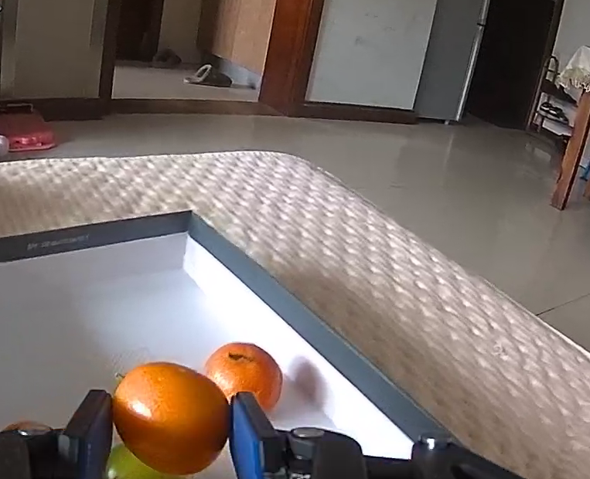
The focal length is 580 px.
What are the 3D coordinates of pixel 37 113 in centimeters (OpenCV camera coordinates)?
(-90.5, -46.6, 189.2)

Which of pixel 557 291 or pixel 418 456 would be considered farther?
pixel 557 291

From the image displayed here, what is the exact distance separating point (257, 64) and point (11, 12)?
155.0 cm

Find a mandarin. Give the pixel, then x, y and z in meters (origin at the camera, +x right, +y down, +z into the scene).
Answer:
(243, 375), at (-0.022, 0.061, 0.254)

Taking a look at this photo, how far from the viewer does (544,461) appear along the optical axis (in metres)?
0.289

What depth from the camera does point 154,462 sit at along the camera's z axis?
133 millimetres

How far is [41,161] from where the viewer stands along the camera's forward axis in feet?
1.639

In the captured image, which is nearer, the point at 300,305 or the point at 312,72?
the point at 300,305

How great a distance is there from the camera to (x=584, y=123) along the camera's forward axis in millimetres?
2305

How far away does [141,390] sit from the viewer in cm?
13.4

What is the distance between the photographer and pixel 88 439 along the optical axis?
0.338 feet

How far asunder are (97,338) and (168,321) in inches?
1.77

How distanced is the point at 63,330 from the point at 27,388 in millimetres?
50

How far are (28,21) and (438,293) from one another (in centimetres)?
189.9

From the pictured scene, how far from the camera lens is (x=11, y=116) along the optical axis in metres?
1.802

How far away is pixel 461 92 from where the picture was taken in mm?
3493

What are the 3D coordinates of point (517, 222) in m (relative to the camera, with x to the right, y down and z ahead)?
(0.939, -0.077, 2.293)

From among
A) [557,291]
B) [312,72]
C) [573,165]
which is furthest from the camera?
[312,72]
